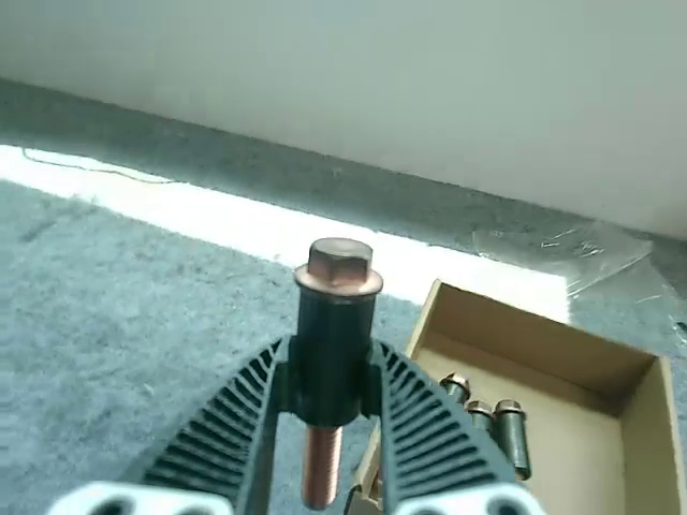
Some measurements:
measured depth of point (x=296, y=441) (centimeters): 28.1
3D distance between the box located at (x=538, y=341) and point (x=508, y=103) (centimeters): 23.7
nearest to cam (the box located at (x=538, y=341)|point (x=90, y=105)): box located at (x=538, y=341)
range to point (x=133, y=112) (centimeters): 54.8
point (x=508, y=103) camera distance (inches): 17.8
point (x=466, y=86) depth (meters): 0.452
